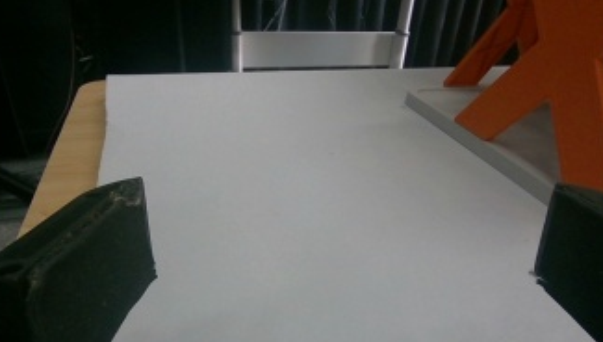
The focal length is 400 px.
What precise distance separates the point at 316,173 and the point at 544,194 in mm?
141

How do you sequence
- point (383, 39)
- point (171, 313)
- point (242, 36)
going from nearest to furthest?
point (171, 313) → point (242, 36) → point (383, 39)

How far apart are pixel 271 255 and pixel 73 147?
208mm

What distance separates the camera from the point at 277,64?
1.776 meters

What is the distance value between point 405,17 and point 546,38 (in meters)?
1.715

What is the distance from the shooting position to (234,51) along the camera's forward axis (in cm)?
170.4

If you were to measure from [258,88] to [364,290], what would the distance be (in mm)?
268

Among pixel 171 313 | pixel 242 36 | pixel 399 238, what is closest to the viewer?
pixel 171 313

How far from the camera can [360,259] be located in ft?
0.632

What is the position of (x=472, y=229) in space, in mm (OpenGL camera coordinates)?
(93, -32, -218)

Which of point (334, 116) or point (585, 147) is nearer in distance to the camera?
point (585, 147)

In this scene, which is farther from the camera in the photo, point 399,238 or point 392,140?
point 392,140

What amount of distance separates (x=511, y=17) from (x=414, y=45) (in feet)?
6.464

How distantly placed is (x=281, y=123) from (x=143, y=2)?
1473mm

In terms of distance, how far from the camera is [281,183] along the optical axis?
24.9 cm

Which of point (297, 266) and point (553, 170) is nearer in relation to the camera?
point (297, 266)

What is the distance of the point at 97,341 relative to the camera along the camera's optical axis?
71 millimetres

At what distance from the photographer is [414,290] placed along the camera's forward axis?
0.177 m

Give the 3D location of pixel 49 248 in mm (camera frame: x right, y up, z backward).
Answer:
(-40, -12, -63)

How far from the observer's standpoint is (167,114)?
33.1 centimetres

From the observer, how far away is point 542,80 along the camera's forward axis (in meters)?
0.239

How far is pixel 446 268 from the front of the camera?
19.1cm

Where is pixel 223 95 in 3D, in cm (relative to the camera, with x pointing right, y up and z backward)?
(-7.2, 6.9, -37.5)
